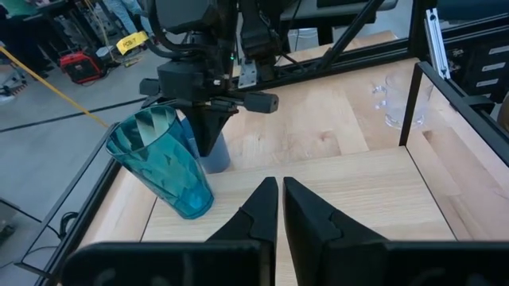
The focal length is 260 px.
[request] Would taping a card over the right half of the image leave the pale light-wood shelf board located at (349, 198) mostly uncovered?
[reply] no
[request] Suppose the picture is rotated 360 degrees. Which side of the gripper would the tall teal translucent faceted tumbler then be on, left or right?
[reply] left
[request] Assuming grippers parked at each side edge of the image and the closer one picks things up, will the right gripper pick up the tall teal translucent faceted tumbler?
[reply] no
